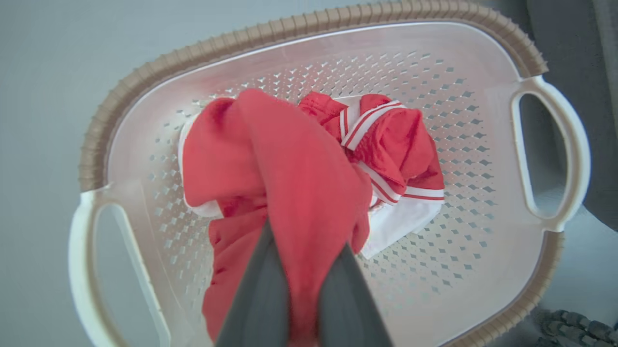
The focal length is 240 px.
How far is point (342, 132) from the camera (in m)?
0.245
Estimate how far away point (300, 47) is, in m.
0.150
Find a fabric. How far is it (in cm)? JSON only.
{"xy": [376, 128], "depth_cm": 20.8}
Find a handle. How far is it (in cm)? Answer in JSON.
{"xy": [535, 87], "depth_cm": 15.7}
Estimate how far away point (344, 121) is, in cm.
24.8
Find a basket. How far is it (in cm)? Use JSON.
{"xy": [441, 54], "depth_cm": 18.1}
